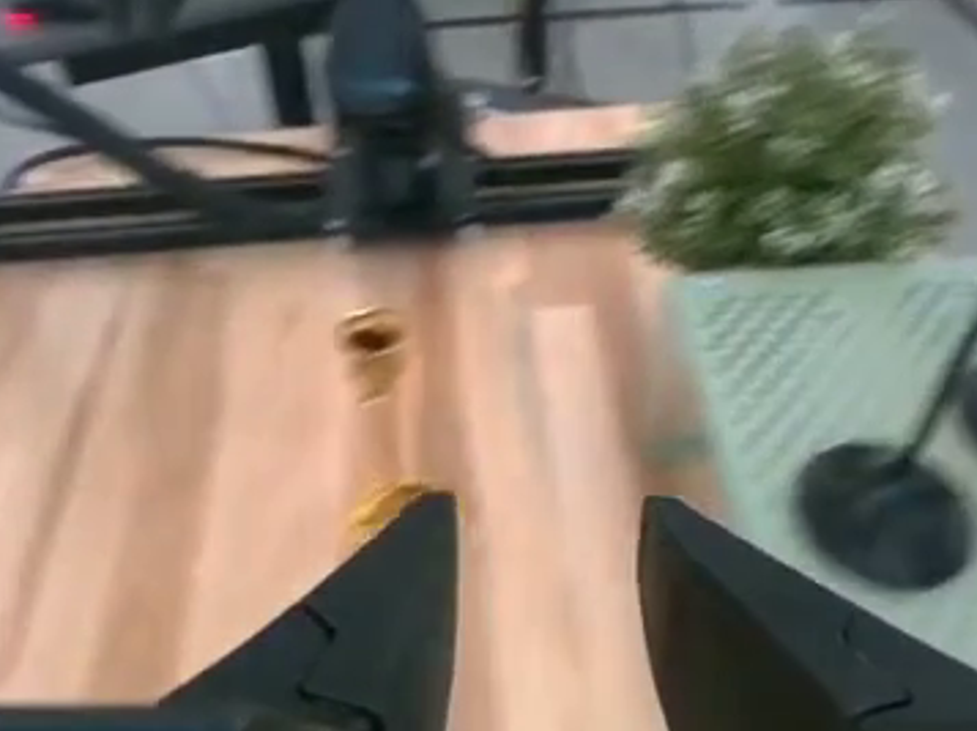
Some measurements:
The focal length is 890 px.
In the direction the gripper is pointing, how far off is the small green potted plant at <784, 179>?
approximately 382 mm
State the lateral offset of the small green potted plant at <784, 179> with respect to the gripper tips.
right: 157 mm
